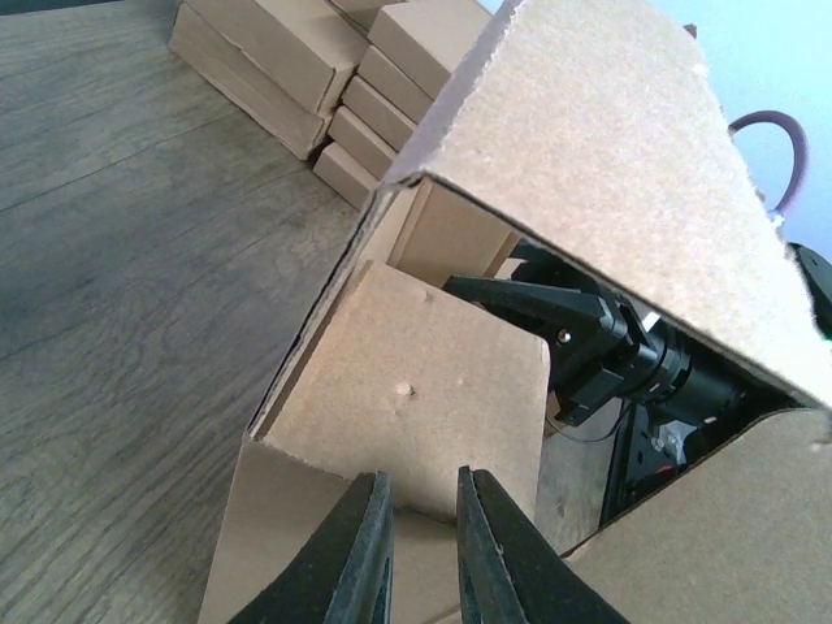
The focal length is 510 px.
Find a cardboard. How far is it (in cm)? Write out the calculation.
Location: (221, 64)
Edge pixels: (174, 27), (320, 142)
Apparent size = sqrt((320 - 174)^2 + (142 - 27)^2) = 186 px
Actual size ≈ 18.5 cm
Depth = focal length * actual size / apparent size = 510 * 18.5 / 186 = 50.7 cm
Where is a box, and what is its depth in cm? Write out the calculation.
Location: (351, 133)
Edge pixels: (349, 154), (371, 130)
Apparent size = sqrt((371 - 349)^2 + (154 - 130)^2) = 33 px
Actual size ≈ 3.4 cm
Depth = focal length * actual size / apparent size = 510 * 3.4 / 33 = 52.5 cm
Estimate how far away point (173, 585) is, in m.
0.285
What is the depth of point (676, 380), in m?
0.303
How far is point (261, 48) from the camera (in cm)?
48.6
